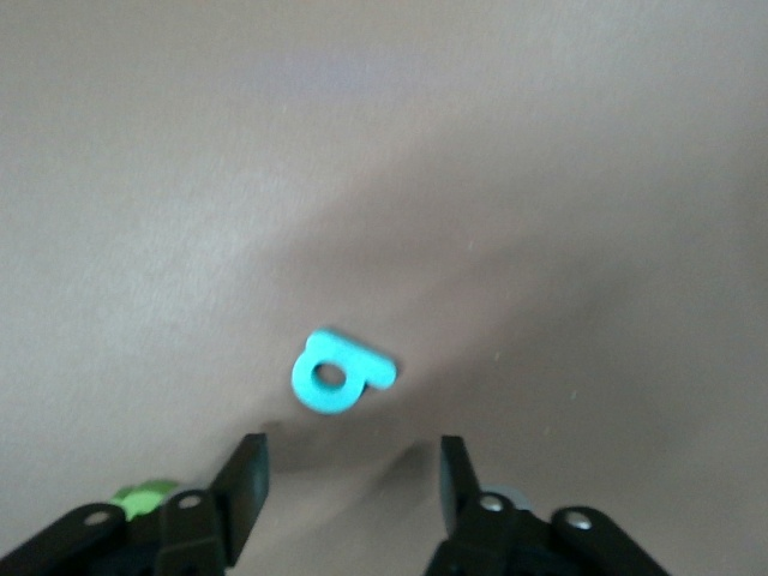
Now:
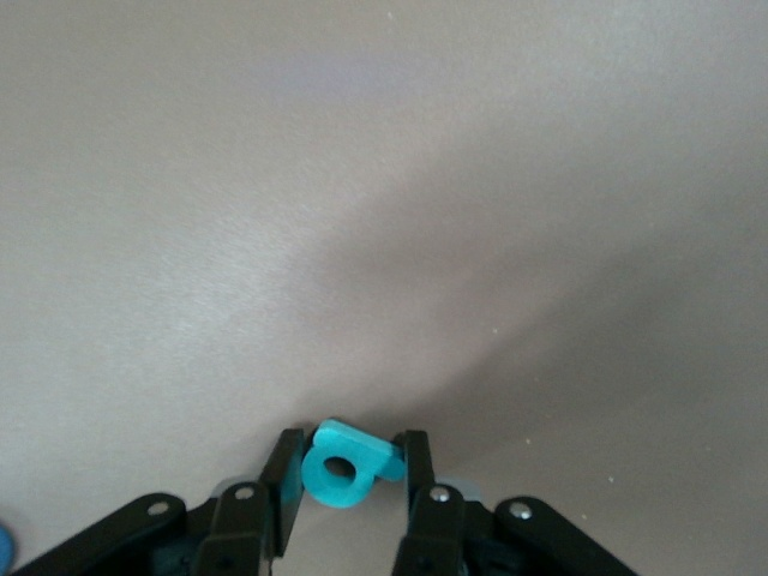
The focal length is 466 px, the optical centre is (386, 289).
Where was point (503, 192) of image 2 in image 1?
[482, 111]
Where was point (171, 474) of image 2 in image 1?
[135, 384]
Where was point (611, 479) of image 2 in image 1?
[571, 396]
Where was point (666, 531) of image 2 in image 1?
[619, 445]
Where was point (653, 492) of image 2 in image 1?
[609, 409]
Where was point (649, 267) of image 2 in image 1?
[616, 192]
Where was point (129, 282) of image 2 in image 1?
[97, 183]
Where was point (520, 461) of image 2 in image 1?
[487, 377]
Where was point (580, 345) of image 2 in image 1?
[548, 265]
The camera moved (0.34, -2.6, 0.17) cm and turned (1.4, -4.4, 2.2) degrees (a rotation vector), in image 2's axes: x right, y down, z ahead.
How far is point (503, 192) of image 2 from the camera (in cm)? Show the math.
In image 1: (482, 111)
Lens distortion: small
Corrected for the turn = (482, 111) rotated by (-1.4, 4.4, -2.2) degrees = (512, 117)
Parallax in y = 117 - 192 = -75 px
Pixels from centre = 117 - 289 = -172 px
Depth = (focal length * move down - pixels from centre * move ahead) / parallax = (466 * (-2.6) - (-172) * 0.17) / (-75) = (-1211.6 - (-29.24)) / (-75) = -1182.36 / (-75) = 15.8 cm
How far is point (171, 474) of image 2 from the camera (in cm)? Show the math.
In image 1: (135, 384)
Lens distortion: small
Corrected for the turn = (135, 384) rotated by (-1.4, 4.4, -2.2) degrees = (182, 401)
Parallax in y = 401 - 474 = -73 px
Pixels from centre = 401 - 289 = 112 px
Depth = (focal length * move down - pixels from centre * move ahead) / parallax = (466 * (-2.6) - 112 * 0.17) / (-73) = (-1211.6 - 19.04) / (-73) = -1230.64 / (-73) = 16.9 cm
